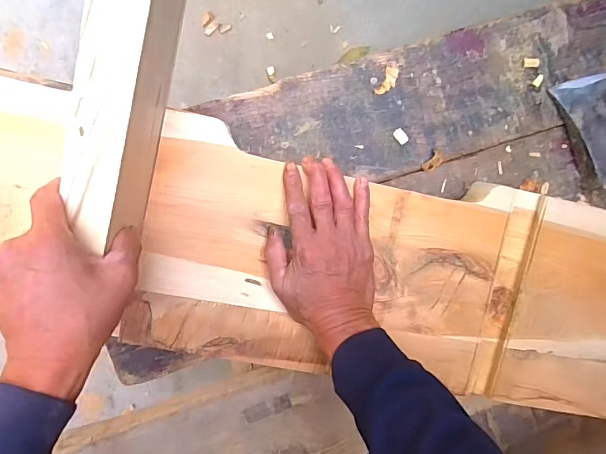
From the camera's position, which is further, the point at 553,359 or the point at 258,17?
the point at 258,17

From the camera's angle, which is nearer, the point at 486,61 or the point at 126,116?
the point at 126,116

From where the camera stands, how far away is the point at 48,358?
301 millimetres

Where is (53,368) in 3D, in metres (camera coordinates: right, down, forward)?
(-0.170, 0.095, 0.300)

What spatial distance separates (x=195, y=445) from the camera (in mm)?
588

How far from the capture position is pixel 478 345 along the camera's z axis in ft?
1.63

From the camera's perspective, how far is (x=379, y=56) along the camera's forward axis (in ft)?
1.63

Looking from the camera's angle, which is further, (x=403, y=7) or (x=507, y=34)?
(x=403, y=7)

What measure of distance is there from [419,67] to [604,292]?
1.176 feet

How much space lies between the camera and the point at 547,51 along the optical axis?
0.51m

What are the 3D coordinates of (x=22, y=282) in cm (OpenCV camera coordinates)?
(-19.2, 3.7, 29.9)

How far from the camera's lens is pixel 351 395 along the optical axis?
0.40 metres

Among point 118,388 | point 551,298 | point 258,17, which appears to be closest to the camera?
point 551,298

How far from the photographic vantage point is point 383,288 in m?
0.48

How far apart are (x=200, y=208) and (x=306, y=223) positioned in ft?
0.37

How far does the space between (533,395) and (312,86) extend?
46.3 cm

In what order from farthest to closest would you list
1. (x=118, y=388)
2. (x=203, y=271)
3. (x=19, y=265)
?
1. (x=118, y=388)
2. (x=203, y=271)
3. (x=19, y=265)

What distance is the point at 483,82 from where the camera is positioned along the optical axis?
1.671 feet

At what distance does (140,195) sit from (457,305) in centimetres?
36.9

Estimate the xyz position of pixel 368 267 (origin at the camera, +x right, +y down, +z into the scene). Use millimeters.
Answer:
(69, 42, 442)

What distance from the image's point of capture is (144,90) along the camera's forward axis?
1.142 ft

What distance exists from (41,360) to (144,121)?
7.91 inches

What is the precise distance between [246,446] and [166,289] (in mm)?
287
